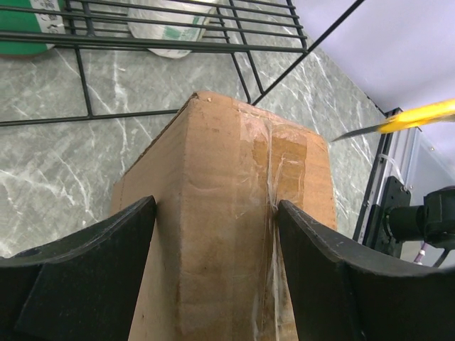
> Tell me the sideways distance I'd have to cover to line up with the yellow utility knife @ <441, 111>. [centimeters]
13.0 centimeters right
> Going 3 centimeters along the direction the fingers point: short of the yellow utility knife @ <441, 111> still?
yes
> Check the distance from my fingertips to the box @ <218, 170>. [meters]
about 0.025 meters
